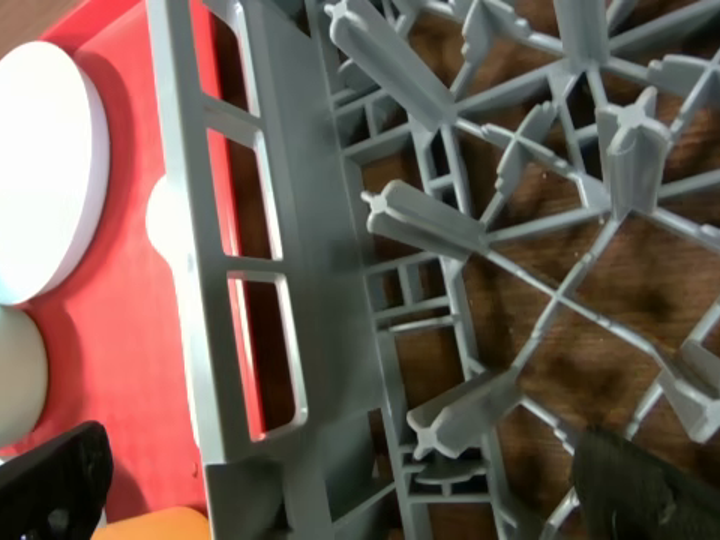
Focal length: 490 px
what's the gap in depth from the point at (246,204) to the point at (104,204)
(Unit: inches) 2.4
Which of the point at (228,117) and the point at (18,296) is the camera farther from? point at (18,296)
Could you work out the distance between the point at (18,296) and the point at (201,431), in inches? 11.2
Depth reading at the point at (341,449), in inches? 6.6
How far is the point at (48,99) from me, looking through this camera, in inches? 13.1
Compute the depth of the point at (201,431) in camera coordinates. (Unit: inches) 4.9
